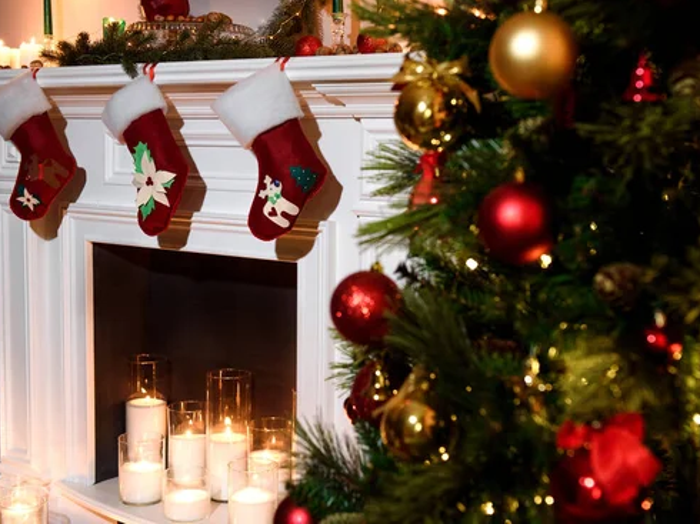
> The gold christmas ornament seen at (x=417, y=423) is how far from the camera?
161 cm.
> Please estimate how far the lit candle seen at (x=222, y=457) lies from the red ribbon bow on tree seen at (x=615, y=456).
155 cm.
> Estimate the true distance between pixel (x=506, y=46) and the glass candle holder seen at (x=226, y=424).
159 cm.
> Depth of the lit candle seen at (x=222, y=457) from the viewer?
295 cm.
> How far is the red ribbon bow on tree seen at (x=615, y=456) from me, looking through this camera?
151 cm.
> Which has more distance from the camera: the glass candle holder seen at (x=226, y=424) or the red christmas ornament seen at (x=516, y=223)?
The glass candle holder.
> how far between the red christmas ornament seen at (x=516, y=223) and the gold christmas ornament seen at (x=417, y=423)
25 cm.
